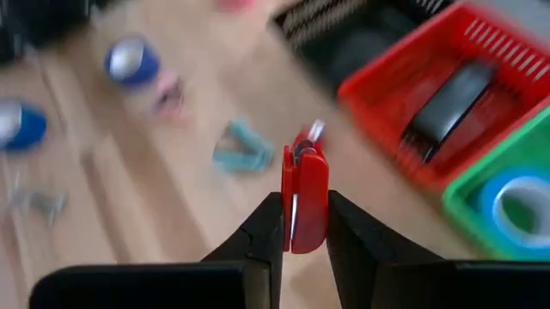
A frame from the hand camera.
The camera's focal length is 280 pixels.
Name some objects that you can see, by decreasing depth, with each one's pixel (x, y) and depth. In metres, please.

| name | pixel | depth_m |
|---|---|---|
| blue tape roll | [131, 62] | 0.347 |
| pink clip | [169, 106] | 0.333 |
| black plastic basket | [335, 39] | 0.329 |
| blue cup | [22, 126] | 0.328 |
| teal clip | [253, 154] | 0.284 |
| red plastic basket | [383, 96] | 0.282 |
| green plastic basket | [529, 145] | 0.246 |
| black stapler | [430, 127] | 0.208 |
| blue tape roll | [531, 186] | 0.186 |

